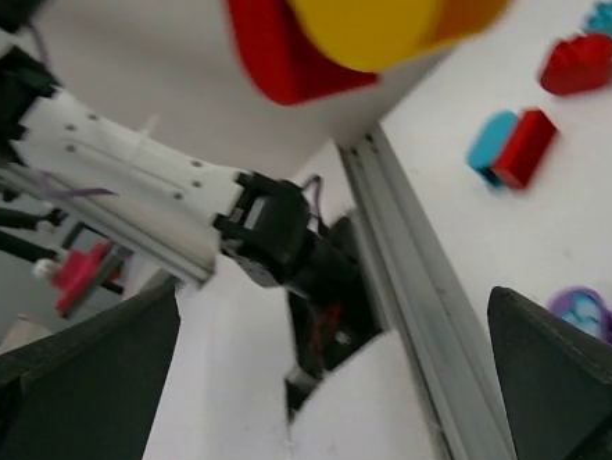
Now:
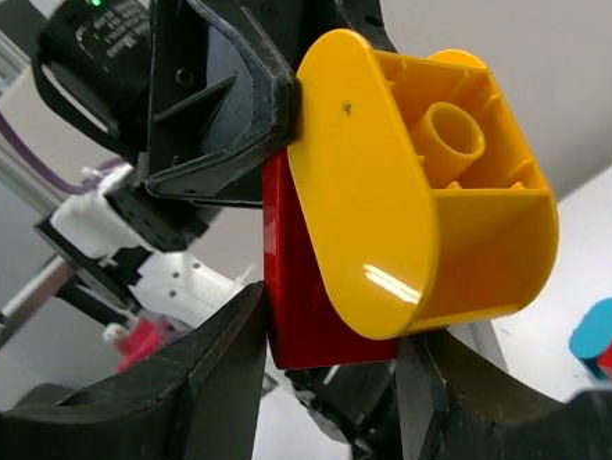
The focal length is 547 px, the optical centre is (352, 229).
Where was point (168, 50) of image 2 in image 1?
out of view
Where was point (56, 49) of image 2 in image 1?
out of view
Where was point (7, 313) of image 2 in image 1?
out of view
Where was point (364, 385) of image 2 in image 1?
[284, 227]
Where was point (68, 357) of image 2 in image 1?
[5, 314]
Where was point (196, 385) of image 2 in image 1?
on the gripper
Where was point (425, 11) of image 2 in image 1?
out of view
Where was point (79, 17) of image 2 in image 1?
out of view
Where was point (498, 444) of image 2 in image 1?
on the gripper
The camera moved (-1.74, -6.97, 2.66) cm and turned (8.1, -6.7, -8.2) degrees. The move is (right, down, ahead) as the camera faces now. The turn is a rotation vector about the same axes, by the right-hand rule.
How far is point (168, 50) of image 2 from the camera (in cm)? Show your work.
Same point in image 1: out of view, so can't triangulate
Estimated depth ≈ 18.1 cm
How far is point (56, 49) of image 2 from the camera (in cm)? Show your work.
Same point in image 1: out of view, so can't triangulate
Estimated depth ≈ 25.1 cm
